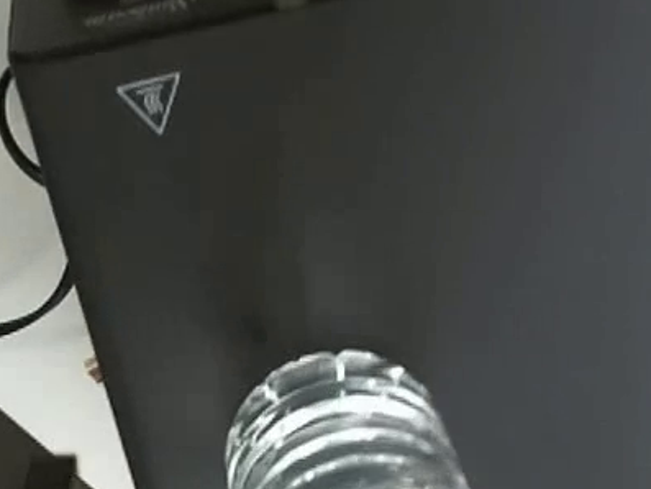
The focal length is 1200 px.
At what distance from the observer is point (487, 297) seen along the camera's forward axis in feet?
1.152

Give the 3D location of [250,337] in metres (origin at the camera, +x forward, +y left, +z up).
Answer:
(0.348, 0.022, -0.027)

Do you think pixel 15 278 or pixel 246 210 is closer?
pixel 246 210

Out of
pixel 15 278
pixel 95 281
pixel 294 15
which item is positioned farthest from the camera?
pixel 15 278

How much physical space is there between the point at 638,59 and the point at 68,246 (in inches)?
6.20

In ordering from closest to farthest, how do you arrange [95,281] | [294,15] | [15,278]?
[294,15], [95,281], [15,278]

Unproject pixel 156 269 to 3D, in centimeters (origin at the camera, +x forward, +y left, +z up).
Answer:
(33.4, 4.7, -0.7)

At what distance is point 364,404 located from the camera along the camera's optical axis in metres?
0.336

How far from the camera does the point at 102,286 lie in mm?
336

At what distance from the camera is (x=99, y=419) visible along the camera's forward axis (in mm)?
591

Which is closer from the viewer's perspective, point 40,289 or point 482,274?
point 482,274

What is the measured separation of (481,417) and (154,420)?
0.327ft

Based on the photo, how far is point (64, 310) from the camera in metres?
0.558

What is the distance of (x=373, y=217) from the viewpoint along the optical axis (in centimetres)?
33.4

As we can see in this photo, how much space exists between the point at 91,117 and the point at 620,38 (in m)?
0.135

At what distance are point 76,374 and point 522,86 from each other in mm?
324

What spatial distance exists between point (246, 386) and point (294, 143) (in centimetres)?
7.9

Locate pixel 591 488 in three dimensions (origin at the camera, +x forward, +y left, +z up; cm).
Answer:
(39.1, -8.4, -7.8)

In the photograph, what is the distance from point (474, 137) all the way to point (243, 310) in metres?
0.079

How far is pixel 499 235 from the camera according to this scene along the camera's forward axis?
34.1cm

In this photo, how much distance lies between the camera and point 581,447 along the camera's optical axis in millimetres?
382

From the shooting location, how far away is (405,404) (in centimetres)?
34.3
